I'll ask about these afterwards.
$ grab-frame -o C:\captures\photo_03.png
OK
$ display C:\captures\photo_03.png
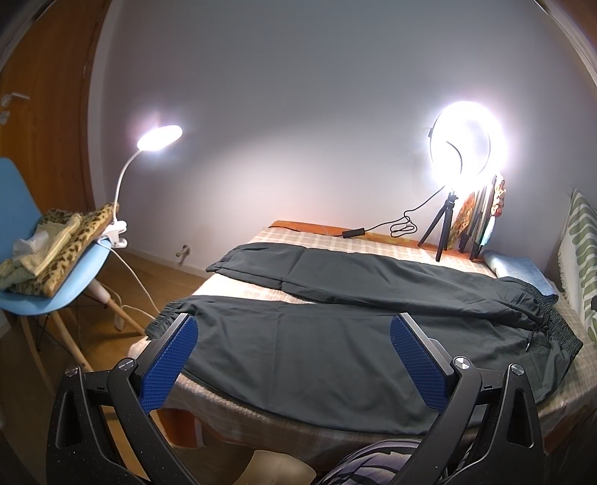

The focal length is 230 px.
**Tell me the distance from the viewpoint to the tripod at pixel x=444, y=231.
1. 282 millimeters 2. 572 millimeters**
2.

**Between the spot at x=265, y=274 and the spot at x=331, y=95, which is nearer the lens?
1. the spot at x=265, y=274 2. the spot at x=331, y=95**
1.

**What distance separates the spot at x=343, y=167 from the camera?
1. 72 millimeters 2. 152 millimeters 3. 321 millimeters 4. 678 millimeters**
4.

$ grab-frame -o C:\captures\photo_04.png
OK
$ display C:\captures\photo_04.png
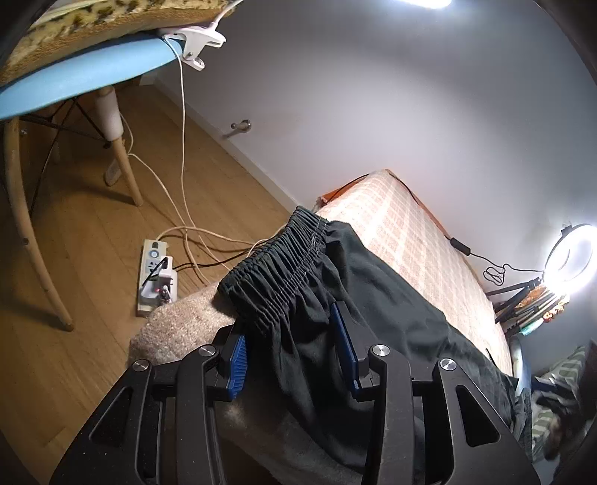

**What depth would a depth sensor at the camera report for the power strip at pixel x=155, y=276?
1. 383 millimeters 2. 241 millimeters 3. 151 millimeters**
1.

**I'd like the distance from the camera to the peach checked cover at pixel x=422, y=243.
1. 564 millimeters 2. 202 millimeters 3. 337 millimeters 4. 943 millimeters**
3.

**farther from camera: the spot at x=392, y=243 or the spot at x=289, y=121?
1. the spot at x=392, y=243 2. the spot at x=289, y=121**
2.

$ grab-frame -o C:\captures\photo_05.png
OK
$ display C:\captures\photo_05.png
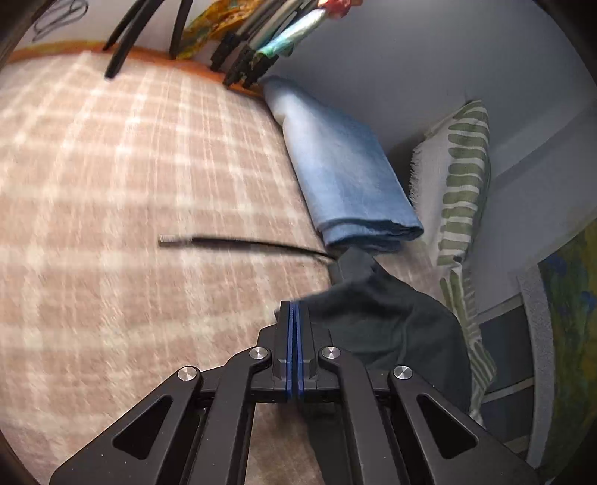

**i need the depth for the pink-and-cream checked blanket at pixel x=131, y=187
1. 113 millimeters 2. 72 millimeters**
1.

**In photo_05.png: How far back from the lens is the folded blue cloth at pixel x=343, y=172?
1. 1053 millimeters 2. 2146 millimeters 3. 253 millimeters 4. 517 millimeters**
3.

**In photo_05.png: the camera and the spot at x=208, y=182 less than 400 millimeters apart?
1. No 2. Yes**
2.

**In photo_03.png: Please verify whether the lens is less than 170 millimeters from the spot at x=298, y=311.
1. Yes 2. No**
2.

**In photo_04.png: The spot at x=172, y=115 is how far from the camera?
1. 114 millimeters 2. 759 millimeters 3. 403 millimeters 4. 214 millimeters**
2.

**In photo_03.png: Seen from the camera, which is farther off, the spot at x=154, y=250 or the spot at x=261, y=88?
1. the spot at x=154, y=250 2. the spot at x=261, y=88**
1.

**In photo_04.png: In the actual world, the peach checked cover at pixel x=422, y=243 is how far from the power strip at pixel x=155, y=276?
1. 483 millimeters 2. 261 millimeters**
1.

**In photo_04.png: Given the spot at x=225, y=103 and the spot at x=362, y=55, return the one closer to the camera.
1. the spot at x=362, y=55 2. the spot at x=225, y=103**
1.

